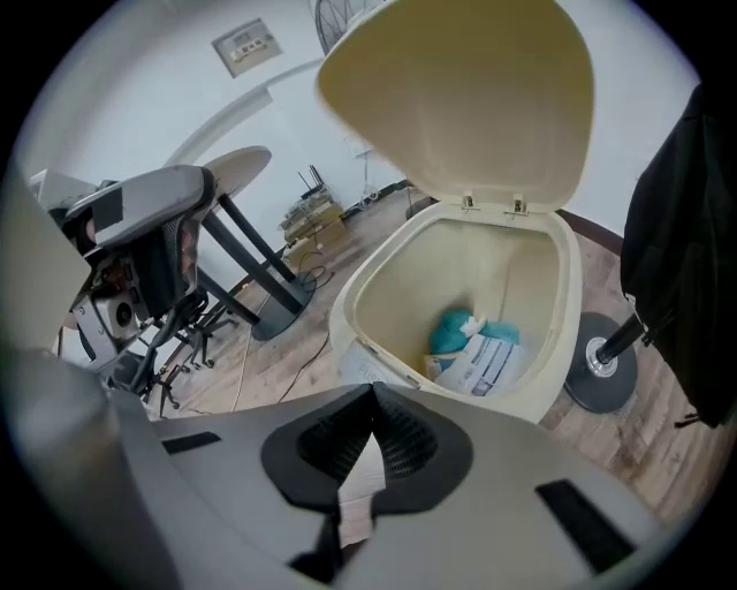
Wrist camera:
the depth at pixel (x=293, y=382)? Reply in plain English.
The depth is 0.713 m.

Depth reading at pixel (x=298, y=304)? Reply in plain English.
1.056 m or so.

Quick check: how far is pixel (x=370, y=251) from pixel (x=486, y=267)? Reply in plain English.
0.917 m or so.

